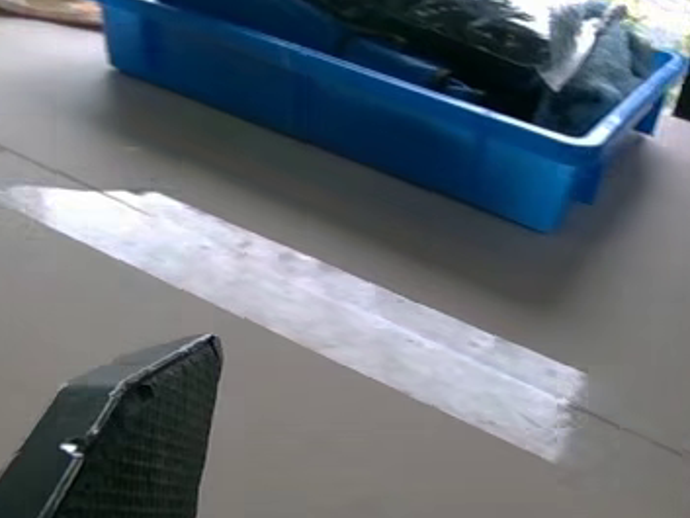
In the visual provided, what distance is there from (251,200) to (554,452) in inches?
8.28

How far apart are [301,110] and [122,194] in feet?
0.419

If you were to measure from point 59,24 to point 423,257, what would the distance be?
409 mm

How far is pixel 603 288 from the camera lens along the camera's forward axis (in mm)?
365

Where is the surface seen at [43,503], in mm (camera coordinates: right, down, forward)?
(-24, 20, 65)

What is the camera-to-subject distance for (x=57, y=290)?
1.085 feet

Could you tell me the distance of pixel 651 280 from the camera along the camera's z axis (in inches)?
14.64

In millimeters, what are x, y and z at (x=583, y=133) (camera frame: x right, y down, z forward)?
(142, -74, 452)

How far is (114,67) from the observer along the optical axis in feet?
1.809

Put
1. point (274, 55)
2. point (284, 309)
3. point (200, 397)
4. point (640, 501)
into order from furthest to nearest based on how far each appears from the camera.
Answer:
1. point (274, 55)
2. point (284, 309)
3. point (640, 501)
4. point (200, 397)

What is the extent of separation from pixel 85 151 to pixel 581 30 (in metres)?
0.308

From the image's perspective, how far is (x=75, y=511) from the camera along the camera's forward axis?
68mm

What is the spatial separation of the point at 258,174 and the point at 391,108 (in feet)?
0.270

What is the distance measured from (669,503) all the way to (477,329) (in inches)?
4.25

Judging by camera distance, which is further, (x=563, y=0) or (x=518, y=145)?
(x=563, y=0)

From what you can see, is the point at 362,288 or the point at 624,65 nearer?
the point at 362,288

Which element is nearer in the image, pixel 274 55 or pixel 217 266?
pixel 217 266

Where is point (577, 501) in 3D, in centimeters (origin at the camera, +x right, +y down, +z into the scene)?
(7.7, 8.0, 24.8)

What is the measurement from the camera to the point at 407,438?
0.268 m

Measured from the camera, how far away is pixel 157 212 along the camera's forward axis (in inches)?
15.27

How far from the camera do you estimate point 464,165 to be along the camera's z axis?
0.420 m

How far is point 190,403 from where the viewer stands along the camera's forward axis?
92 millimetres

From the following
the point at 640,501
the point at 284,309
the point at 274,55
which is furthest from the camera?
the point at 274,55
